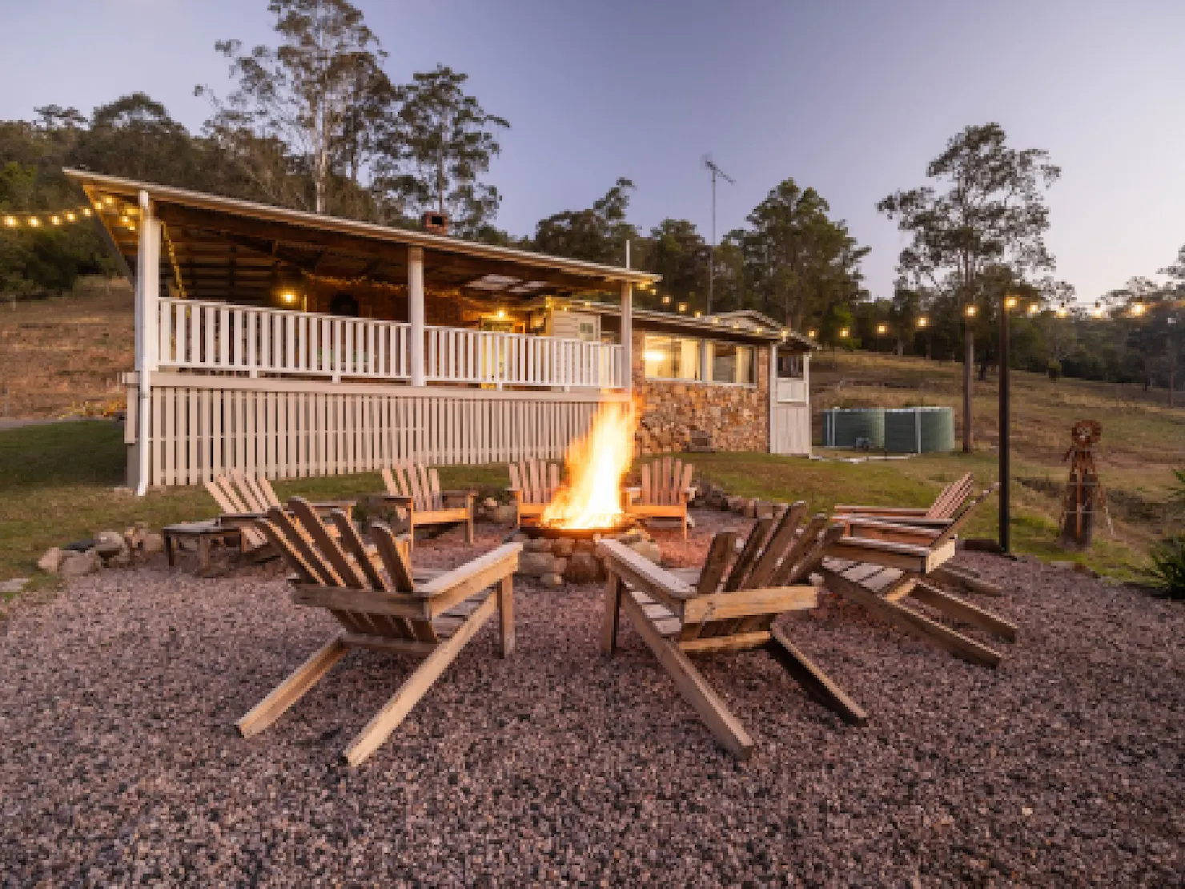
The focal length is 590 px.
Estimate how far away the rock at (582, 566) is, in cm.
522.3
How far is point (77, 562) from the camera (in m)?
5.37
